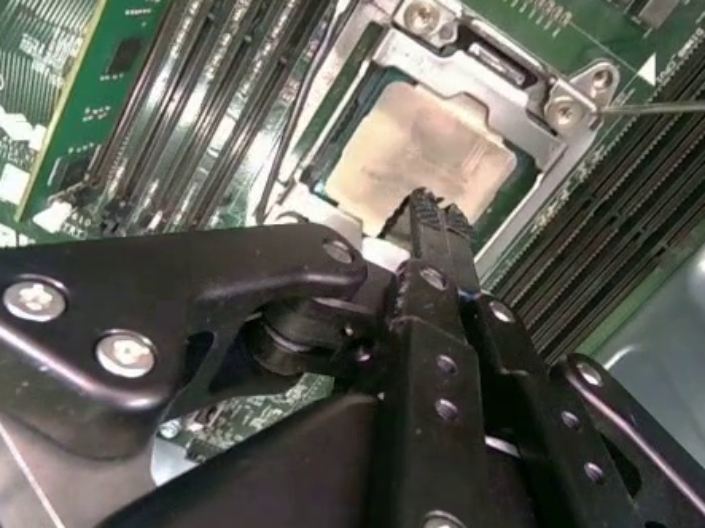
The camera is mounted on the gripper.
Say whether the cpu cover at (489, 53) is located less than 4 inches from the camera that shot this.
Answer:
no
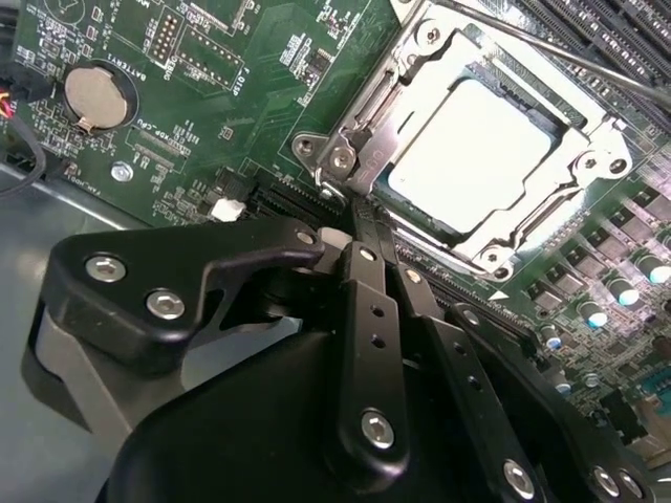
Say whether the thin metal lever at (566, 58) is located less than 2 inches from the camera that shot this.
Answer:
no
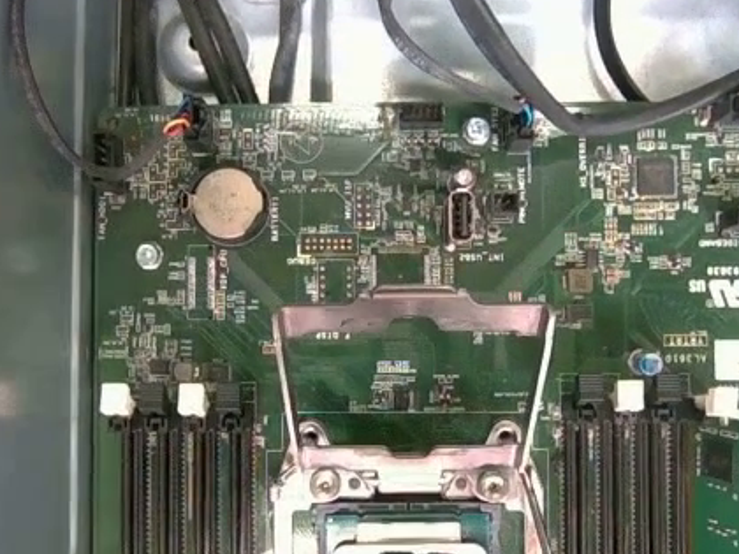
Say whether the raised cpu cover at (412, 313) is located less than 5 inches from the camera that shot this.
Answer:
no
